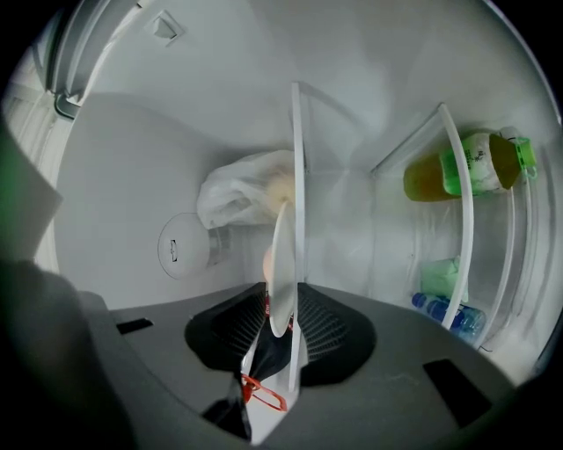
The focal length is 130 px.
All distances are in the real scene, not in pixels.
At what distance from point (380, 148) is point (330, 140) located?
115mm

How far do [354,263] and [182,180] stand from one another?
1.524 ft

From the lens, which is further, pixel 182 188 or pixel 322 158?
pixel 322 158

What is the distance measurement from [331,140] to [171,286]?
38.5cm

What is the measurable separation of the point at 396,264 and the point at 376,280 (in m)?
0.078

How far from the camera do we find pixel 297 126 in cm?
11.2

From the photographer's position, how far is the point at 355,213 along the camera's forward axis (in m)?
0.355

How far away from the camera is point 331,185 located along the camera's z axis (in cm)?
37.1

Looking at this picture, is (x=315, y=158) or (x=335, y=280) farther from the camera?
(x=335, y=280)

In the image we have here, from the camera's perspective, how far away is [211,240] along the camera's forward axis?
0.851ft

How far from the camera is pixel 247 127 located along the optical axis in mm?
183

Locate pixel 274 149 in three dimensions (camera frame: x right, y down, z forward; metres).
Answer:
(-0.014, -0.152, 0.255)

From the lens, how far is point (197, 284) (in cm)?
23.3

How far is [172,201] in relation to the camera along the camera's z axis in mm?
182

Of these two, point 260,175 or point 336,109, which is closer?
point 336,109

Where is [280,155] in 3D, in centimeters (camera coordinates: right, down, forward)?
(-0.3, -11.5, 21.1)

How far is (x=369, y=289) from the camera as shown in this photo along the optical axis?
1.116 feet
